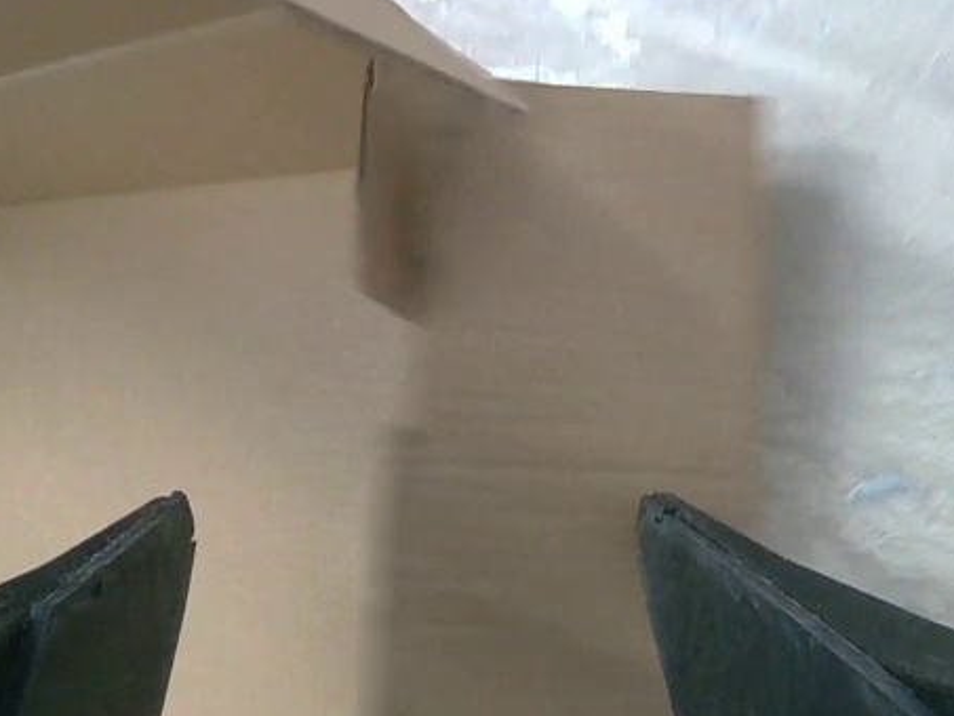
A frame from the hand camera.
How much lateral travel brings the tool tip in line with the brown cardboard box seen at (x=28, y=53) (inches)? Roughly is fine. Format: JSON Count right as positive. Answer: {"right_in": -3}
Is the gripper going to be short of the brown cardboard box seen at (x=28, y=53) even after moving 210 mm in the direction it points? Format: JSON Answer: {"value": false}
